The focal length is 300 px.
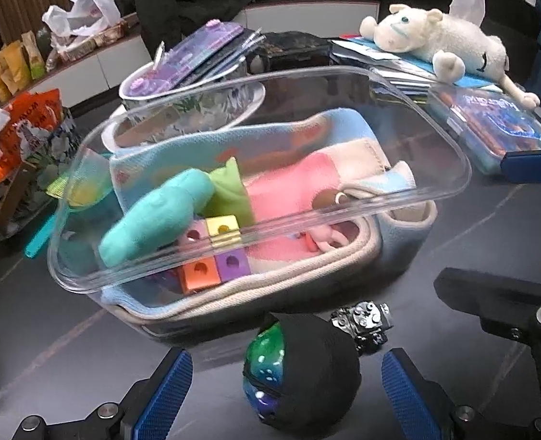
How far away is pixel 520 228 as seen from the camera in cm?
22.0

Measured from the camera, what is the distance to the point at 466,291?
0.075 m

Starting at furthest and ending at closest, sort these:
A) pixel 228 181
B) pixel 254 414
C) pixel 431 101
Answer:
pixel 431 101
pixel 228 181
pixel 254 414

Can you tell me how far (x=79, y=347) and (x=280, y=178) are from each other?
0.700ft

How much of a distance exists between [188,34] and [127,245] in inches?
47.73

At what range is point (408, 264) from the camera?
0.198 meters

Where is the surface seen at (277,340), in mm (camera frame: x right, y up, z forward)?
(3, -53, 124)

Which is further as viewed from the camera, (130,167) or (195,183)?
(130,167)

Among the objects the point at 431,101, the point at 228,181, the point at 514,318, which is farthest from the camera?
the point at 431,101

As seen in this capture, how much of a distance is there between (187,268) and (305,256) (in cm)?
8.3

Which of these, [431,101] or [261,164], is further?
[431,101]

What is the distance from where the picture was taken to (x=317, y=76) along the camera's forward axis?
0.720 ft

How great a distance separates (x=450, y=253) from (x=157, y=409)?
228 mm

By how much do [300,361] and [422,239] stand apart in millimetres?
111

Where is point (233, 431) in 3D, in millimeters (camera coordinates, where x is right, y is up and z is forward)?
(-24, -122, 142)

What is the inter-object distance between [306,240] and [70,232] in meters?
0.155

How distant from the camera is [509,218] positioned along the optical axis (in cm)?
22.7

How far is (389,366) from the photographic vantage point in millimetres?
97

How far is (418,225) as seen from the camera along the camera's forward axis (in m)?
0.157

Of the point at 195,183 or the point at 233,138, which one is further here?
the point at 233,138

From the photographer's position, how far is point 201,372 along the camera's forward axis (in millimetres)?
166

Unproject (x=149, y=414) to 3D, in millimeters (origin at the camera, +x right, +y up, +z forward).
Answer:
(-36, -54, 67)

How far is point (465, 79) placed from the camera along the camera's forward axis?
0.356 meters
